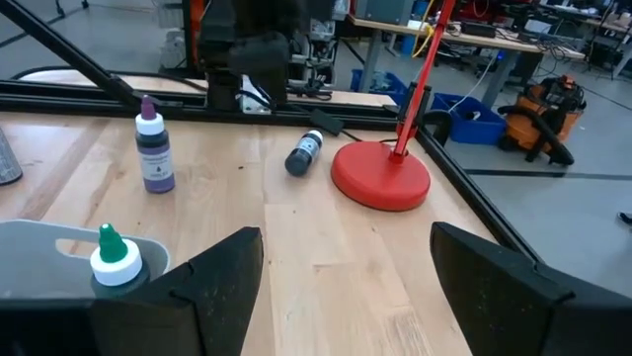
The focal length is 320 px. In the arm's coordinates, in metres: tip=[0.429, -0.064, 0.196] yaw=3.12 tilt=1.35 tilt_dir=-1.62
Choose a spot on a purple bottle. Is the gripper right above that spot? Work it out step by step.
Purple bottle: at (153, 148)
Spot straight below the gripper: below the image
Gap right in the image ~ -0.178 m
Gap up in the image ~ 0.230 m
Image right, in the arm's axes = (cos(yaw), sin(yaw)) = (cos(3.12), sin(3.12)) = (-1.000, 0.022)
Image up, in the arm's axes = (-sin(yaw), cos(yaw)) = (-0.022, -1.000)
Move = gap right * image right + gap up * image up = -0.178 * (-1.000, 0.022) + 0.230 * (-0.022, -1.000) = (0.173, -0.234) m
New position = tip + move = (0.429, -0.064) + (0.173, -0.234) = (0.602, -0.298) m
Distance to move = sqrt(0.173**2 + (-0.234)**2) = 0.291 m
Lined up (within 0.02 m)? 0.291 >= 0.02, so no
